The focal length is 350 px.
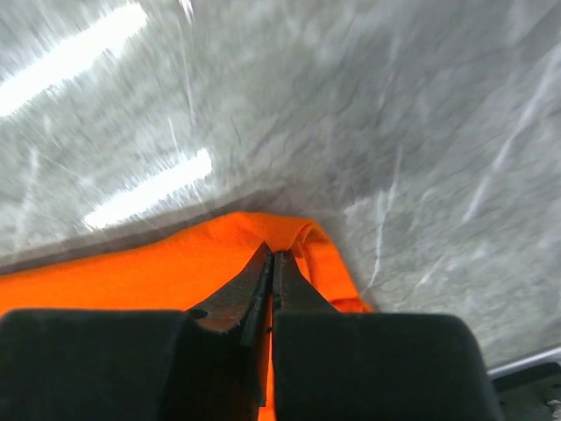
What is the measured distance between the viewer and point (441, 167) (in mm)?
156

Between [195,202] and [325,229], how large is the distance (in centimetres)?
6.3

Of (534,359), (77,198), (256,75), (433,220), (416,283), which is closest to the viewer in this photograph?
(256,75)

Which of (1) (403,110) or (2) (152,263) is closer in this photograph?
(1) (403,110)

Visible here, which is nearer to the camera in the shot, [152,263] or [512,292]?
[152,263]

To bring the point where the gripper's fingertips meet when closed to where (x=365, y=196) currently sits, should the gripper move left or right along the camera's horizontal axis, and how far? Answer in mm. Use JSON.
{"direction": "right", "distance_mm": 42}

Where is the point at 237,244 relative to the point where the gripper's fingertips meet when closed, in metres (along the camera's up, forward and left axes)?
(0.002, 0.013, 0.018)

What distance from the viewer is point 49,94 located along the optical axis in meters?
0.127

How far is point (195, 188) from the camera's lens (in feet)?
0.499

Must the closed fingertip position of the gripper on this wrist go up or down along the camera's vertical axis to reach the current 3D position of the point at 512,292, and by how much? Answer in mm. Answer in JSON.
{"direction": "down", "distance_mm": 32}

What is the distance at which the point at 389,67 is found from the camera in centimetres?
13.2

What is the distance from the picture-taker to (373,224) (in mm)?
170

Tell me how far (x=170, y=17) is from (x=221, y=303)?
98mm

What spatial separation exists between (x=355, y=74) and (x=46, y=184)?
0.445 ft

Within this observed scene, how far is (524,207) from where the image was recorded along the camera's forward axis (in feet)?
0.563

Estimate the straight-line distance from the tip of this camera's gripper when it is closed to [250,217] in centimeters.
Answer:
2.0

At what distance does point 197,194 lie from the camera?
6.05 inches

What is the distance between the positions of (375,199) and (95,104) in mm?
124

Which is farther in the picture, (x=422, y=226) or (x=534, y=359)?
(x=534, y=359)

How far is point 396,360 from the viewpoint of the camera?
0.102 feet

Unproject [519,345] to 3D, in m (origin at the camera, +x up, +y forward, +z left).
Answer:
(-0.093, 0.233, -0.159)

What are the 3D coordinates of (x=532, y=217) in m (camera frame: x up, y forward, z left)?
(-0.004, 0.176, -0.126)

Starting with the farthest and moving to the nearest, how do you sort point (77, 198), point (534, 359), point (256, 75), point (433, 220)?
point (534, 359)
point (433, 220)
point (77, 198)
point (256, 75)

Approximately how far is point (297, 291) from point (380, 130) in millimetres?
85

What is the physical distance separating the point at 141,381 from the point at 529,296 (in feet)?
0.794

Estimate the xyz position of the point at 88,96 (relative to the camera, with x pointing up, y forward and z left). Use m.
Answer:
(0.042, 0.129, 0.075)

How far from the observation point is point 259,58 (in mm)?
126
